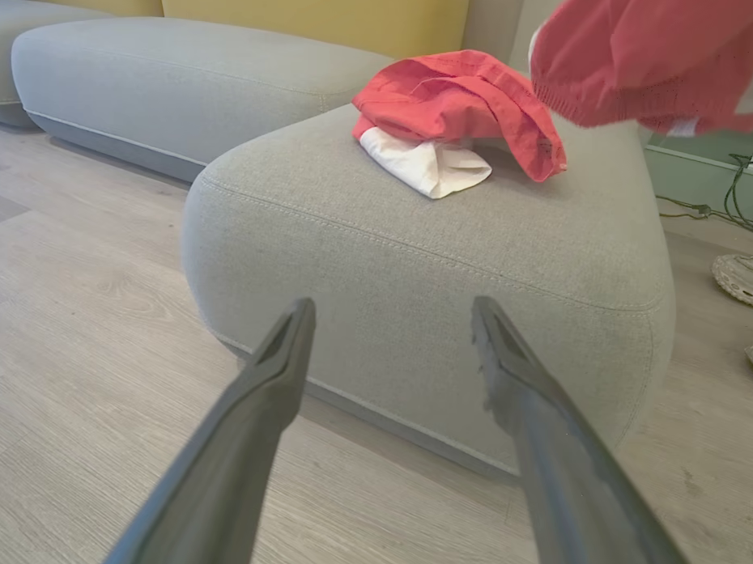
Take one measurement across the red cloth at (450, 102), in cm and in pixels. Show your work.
Physical size ≈ 22.3 cm
Opposite edges: (368, 83), (554, 127)
Apparent size = sqrt((554 - 368)^2 + (127 - 83)^2) = 191 px
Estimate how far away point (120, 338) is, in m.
0.675
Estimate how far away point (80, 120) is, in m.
1.145
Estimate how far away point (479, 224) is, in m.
0.388
